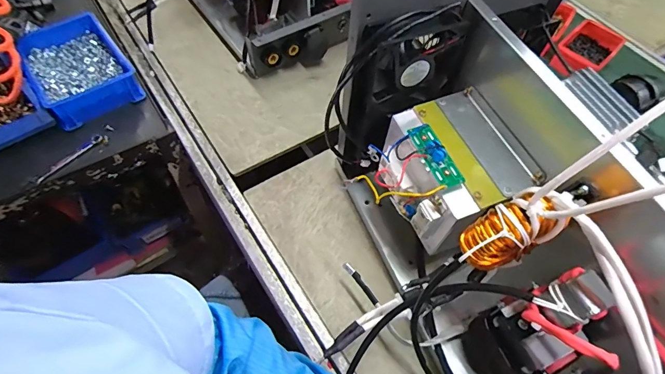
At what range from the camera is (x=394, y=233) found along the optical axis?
609mm

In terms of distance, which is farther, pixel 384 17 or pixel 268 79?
pixel 268 79

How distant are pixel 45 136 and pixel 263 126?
1.184ft

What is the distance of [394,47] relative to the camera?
16.71 inches

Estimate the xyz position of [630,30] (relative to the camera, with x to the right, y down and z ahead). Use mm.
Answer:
(768, -403, 973)

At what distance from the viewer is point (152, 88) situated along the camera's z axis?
72.7 centimetres

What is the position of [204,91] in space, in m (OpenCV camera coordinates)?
(-0.248, -0.184, 0.744)

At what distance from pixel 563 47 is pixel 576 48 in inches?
2.72

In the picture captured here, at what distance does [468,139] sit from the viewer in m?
0.479

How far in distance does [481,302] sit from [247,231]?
36.6 cm

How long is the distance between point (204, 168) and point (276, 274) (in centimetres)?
22.8

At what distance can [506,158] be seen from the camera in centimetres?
46.3

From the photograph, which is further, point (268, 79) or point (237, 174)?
point (268, 79)

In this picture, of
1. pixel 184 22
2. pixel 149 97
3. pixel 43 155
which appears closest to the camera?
pixel 43 155

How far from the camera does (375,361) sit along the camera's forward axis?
50.6 centimetres

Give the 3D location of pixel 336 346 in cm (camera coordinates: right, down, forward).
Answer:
(0.5, 19.9, 47.6)

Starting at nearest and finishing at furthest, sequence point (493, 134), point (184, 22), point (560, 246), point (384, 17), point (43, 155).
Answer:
point (384, 17), point (493, 134), point (560, 246), point (43, 155), point (184, 22)

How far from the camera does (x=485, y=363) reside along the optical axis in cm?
51.1

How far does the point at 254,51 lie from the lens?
70.5cm

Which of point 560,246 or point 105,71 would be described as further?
point 105,71

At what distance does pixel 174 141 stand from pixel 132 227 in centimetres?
41.8

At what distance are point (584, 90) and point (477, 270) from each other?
9.82 inches

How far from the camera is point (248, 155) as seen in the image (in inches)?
26.40
